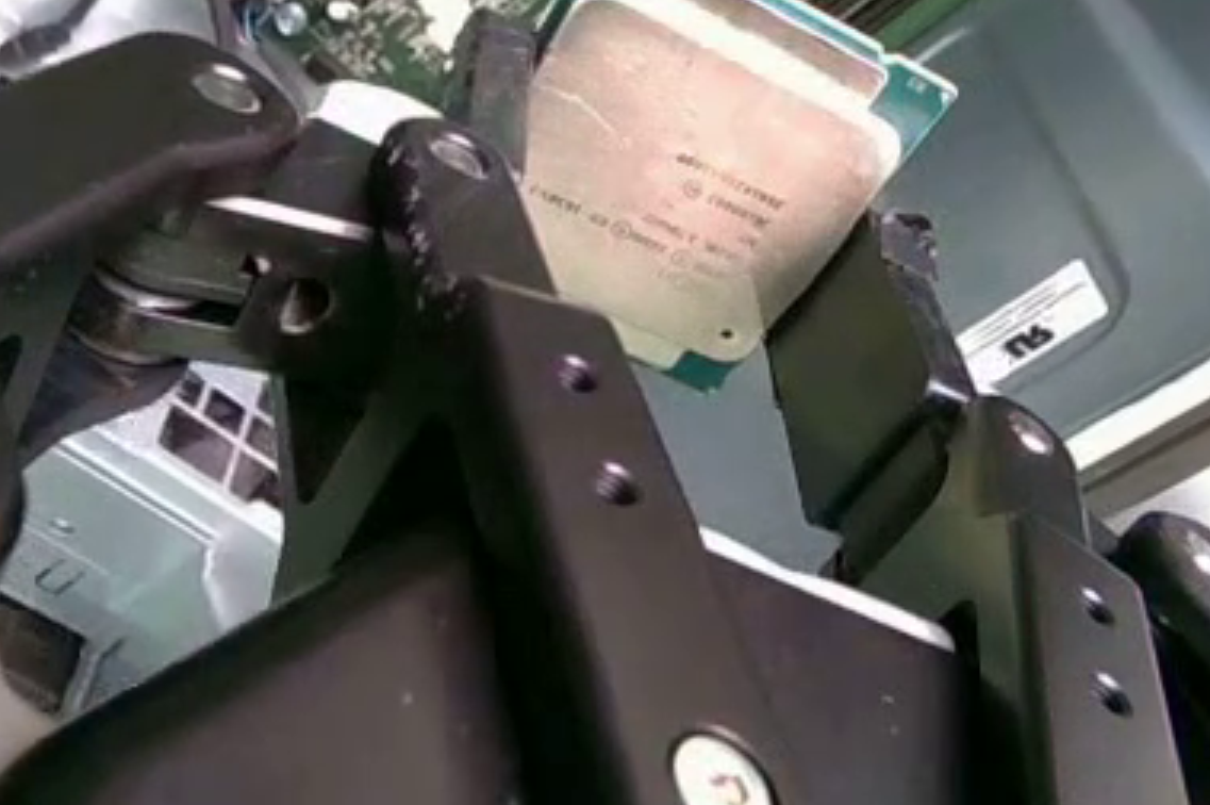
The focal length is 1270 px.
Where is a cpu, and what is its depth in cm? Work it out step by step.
Location: (719, 138)
Edge pixels: (530, 73), (840, 245)
Apparent size = sqrt((840 - 530)^2 + (245 - 73)^2) = 355 px
Real size: about 4.2 cm
Distance = focal length * real size / apparent size = 1270 * 4.2 / 355 = 15.0 cm
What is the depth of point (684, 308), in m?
0.156
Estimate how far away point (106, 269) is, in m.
0.100
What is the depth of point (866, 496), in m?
0.131
